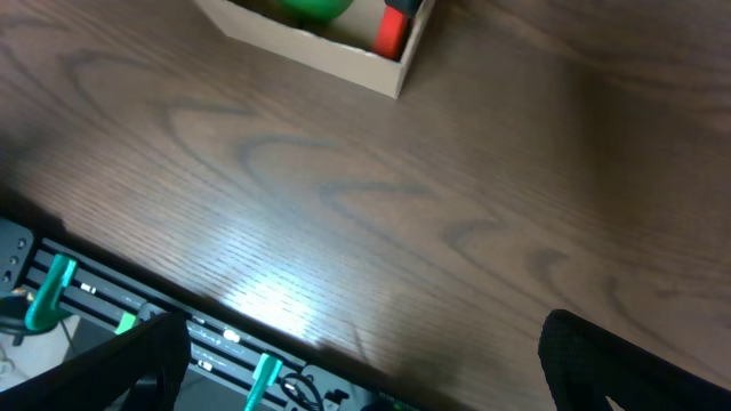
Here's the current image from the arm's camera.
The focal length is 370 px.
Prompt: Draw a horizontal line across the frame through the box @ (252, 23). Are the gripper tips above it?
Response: nope

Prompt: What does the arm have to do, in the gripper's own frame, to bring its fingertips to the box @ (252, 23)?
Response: 94 mm left, then 81 mm up, then 274 mm forward

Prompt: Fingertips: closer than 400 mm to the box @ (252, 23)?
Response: yep

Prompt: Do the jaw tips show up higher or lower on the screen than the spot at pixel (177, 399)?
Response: higher

